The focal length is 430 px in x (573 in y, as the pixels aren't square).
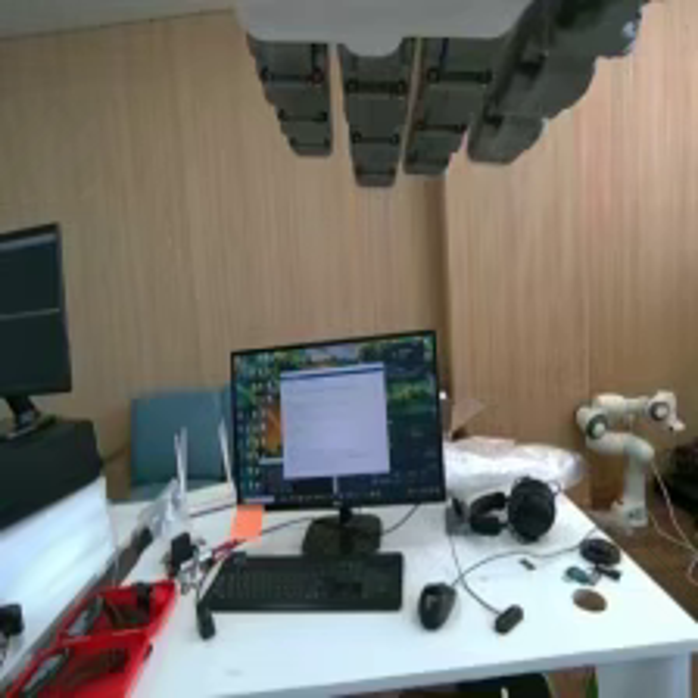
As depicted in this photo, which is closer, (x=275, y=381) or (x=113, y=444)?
(x=275, y=381)

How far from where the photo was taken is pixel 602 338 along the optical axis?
2.67 meters

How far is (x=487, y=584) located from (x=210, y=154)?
2536 millimetres

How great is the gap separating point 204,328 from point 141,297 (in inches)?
17.05

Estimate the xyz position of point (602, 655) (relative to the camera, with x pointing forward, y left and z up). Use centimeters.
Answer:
(72.4, -42.6, -39.7)

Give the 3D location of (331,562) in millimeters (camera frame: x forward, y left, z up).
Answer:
(1007, 51, -382)

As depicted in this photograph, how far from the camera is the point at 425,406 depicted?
1.06m

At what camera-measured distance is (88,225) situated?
9.002ft

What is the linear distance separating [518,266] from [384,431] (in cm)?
183.0

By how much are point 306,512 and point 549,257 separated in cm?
202.2

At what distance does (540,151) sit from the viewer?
8.319ft

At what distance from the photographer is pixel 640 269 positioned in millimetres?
2662

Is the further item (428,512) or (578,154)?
(578,154)

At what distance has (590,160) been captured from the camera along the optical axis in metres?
2.60

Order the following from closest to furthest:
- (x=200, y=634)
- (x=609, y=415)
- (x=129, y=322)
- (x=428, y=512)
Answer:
(x=200, y=634) < (x=428, y=512) < (x=609, y=415) < (x=129, y=322)

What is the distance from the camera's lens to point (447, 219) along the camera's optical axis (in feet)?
8.38

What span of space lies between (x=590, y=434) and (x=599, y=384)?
0.37 m

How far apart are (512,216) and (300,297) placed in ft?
4.45

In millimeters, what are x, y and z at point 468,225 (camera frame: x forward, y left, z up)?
(2548, -689, 548)

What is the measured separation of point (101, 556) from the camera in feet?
4.05

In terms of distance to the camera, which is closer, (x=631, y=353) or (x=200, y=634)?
(x=200, y=634)

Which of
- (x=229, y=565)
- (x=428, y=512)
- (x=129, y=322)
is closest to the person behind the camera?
(x=229, y=565)

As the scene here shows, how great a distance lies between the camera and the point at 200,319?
2770mm
